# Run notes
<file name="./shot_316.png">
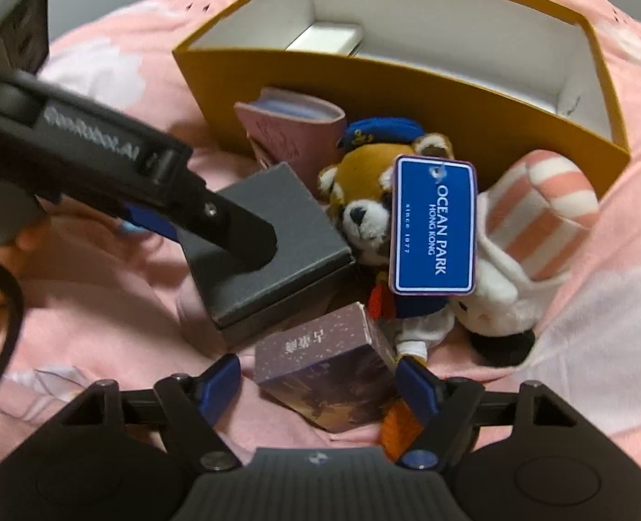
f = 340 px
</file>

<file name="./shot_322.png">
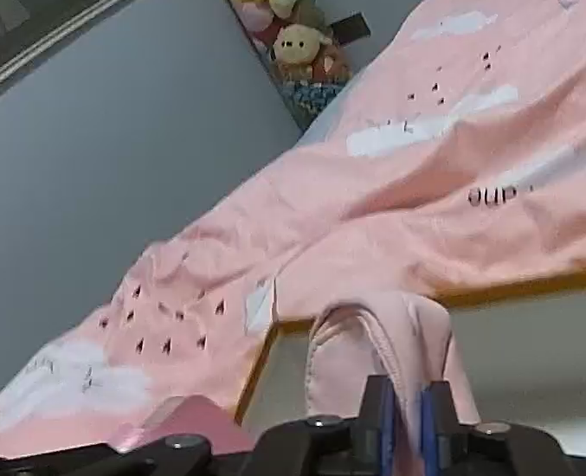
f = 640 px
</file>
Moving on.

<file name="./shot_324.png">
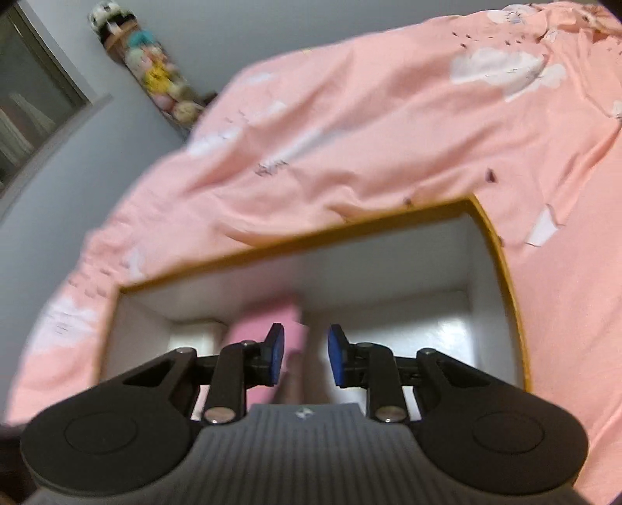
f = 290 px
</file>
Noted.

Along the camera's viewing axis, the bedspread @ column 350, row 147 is 31.0 cm out.
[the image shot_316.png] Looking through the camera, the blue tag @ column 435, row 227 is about 14.0 cm away.
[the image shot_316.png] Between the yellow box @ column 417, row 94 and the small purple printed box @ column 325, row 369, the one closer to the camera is the small purple printed box.
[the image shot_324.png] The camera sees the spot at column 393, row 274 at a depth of 18.9 cm.
